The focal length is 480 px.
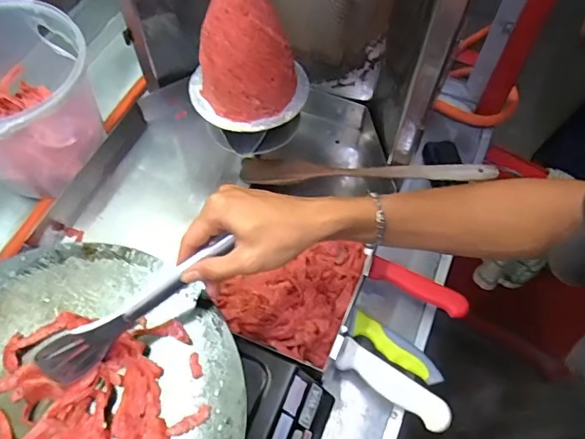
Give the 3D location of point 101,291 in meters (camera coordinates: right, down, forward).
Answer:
(-0.193, 0.073, 0.482)

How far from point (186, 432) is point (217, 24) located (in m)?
0.378

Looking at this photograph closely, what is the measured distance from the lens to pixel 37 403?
43.1 cm

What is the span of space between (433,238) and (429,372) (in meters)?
0.202

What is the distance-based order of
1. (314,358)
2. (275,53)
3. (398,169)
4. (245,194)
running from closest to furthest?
1. (245,194)
2. (275,53)
3. (314,358)
4. (398,169)

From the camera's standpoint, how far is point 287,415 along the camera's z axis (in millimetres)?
471

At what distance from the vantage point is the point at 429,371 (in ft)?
1.809

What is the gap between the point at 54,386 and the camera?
0.436 m

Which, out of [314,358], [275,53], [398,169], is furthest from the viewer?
[398,169]

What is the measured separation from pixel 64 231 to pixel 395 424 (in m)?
0.489

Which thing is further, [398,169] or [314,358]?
[398,169]

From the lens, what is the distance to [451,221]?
1.413 ft

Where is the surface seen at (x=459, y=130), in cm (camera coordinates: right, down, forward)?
(27.2, -14.5, 77.6)

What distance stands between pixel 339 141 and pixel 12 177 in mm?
459

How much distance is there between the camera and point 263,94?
50.6 cm

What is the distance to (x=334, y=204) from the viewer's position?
1.342ft

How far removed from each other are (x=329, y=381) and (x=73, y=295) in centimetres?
31.1

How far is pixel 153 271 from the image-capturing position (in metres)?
0.487

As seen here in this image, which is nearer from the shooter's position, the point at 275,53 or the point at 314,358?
the point at 275,53

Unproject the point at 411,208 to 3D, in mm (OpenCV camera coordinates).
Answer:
(107, -10, 427)

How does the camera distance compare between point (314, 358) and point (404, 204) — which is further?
point (314, 358)

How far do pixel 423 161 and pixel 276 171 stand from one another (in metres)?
0.244

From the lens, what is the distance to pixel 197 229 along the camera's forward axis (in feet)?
1.368
